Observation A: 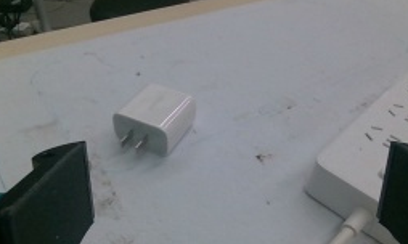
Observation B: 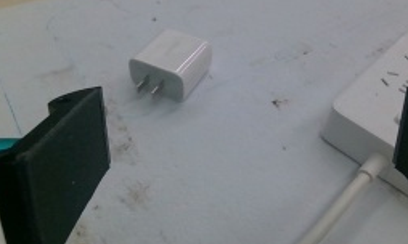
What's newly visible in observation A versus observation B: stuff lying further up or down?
up
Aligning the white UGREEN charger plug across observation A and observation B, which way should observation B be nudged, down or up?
down
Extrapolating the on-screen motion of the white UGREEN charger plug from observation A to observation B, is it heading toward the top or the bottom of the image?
the top
